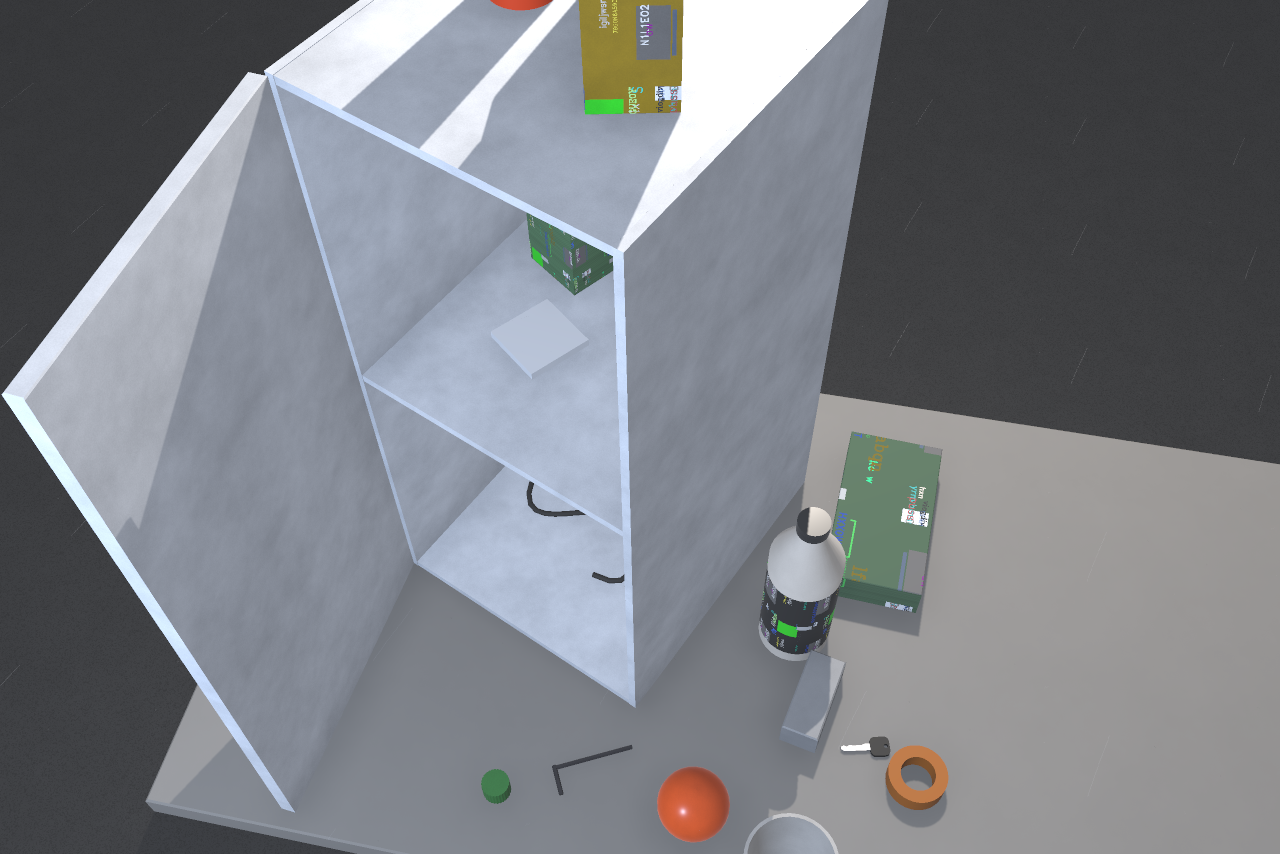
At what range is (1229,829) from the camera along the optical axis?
1149 millimetres

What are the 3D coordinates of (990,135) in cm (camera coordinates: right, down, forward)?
(79.1, -65.7, 286.2)

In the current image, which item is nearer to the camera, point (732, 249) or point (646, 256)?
point (646, 256)

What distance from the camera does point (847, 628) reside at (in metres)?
1.271

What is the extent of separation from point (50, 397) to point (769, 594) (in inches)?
27.13

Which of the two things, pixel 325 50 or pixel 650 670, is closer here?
pixel 325 50

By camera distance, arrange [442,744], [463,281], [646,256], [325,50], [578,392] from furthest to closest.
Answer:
[442,744], [463,281], [578,392], [325,50], [646,256]

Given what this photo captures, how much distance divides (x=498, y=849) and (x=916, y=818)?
0.381 m

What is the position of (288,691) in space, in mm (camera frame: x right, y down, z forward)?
(-299, 225, 1081)

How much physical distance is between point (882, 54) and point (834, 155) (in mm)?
2241

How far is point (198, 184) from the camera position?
0.768 meters

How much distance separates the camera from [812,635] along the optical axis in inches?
47.64

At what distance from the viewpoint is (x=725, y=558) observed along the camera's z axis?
124.3 centimetres

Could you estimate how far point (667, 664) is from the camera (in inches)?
49.13

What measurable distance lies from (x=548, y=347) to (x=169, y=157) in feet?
6.862

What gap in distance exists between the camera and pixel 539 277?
1.127 meters

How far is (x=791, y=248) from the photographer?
0.965 m

